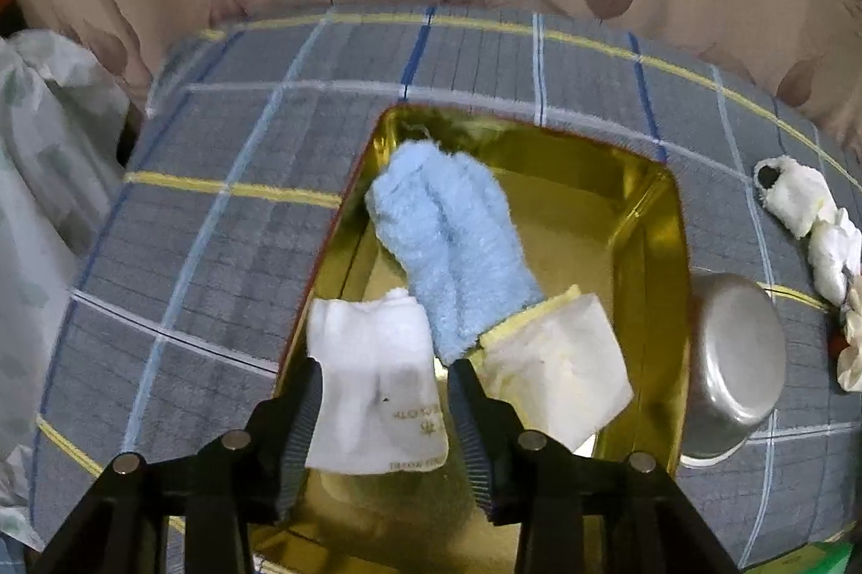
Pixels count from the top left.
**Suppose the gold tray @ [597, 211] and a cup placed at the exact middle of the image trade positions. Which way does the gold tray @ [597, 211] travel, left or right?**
left

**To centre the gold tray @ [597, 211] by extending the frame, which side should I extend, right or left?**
right

